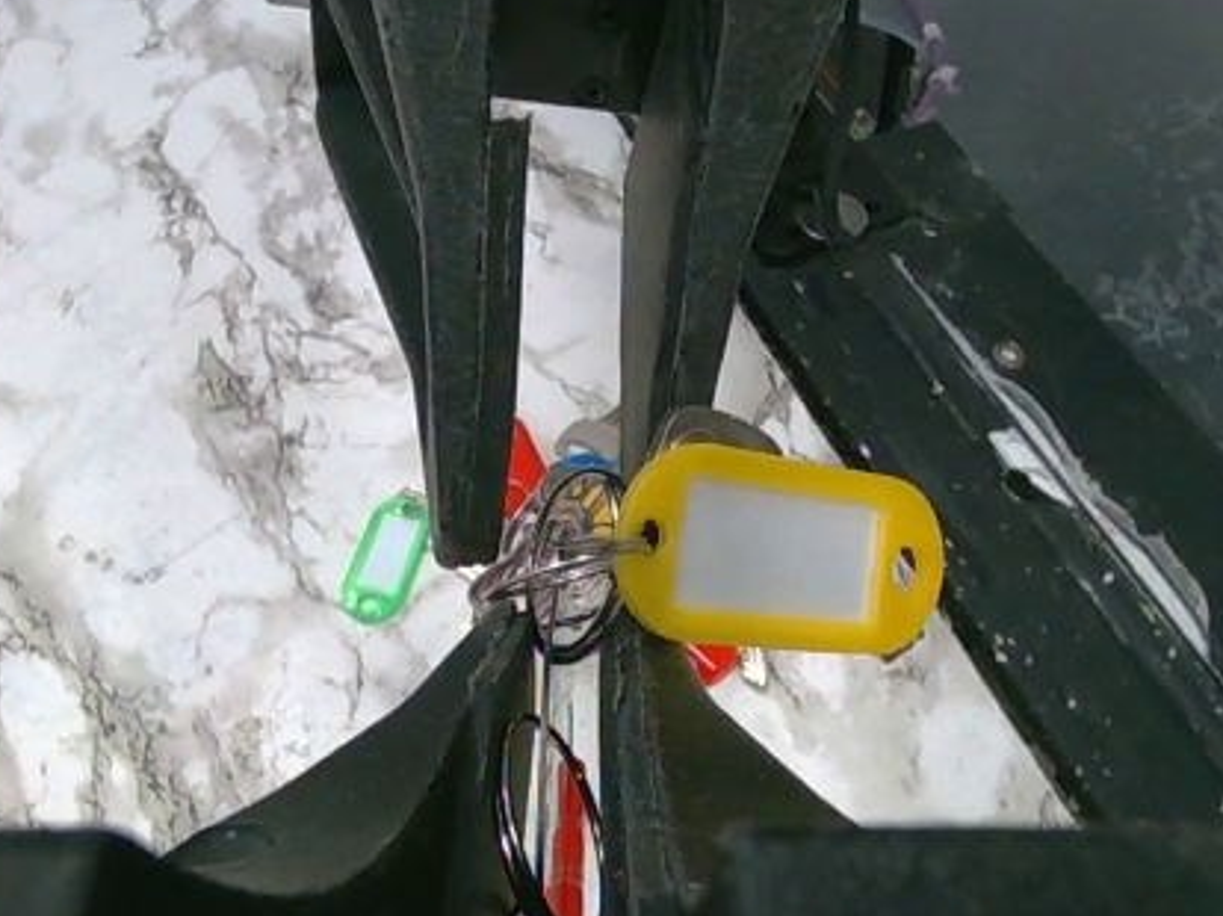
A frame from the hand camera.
Shifting my gaze from the yellow key located at (778,554) to the green tag located at (391,554) in this shot, do my eyes move right or left?

Left.

Suppose the green tag located at (391,554) is dragged straight away from the yellow key located at (778,554). Which way does it move in the camera's view, right or left?

Left.

